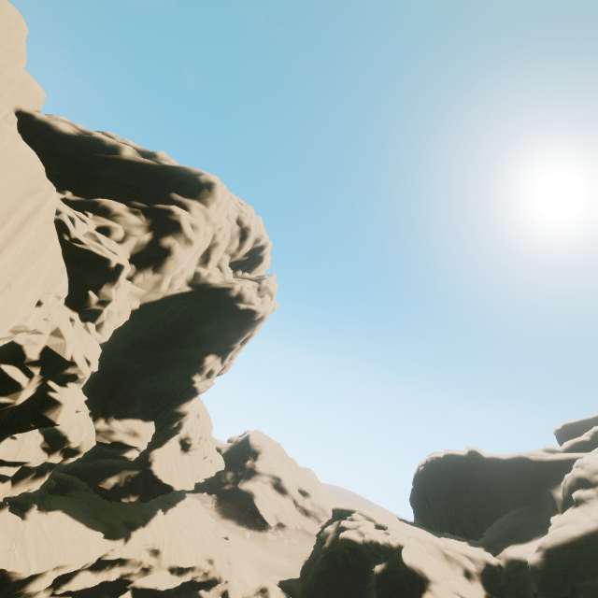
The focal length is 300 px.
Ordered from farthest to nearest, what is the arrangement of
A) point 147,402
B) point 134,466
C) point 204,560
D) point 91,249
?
point 204,560 > point 134,466 > point 147,402 > point 91,249

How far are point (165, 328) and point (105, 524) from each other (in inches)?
916

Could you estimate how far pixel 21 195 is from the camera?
1035cm

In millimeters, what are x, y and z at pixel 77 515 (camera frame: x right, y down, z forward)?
(-23959, 23353, 32281)

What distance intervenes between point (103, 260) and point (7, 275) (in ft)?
22.4

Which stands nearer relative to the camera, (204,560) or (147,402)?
(147,402)

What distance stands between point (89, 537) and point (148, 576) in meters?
9.85

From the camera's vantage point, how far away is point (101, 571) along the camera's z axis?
98.9 ft

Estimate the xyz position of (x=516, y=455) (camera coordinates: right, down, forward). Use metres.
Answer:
(29.43, 21.20, 40.50)

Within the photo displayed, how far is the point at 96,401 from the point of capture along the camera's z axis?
29.8 meters

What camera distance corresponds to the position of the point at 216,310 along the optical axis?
110 feet

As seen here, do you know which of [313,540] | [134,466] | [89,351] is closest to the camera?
[89,351]

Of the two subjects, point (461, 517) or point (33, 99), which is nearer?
point (33, 99)

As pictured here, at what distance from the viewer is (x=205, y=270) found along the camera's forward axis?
104 ft

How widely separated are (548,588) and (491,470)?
22.0m

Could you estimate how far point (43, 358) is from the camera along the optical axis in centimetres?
1519

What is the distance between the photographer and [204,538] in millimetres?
42906

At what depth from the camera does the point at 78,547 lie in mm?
27750

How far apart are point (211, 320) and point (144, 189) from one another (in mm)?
15119

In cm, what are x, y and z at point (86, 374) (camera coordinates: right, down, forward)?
(-1245, 441, 1752)

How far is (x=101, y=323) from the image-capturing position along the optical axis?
20812 millimetres

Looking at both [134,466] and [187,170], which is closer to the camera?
[187,170]

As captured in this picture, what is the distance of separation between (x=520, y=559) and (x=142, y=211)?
4450 centimetres
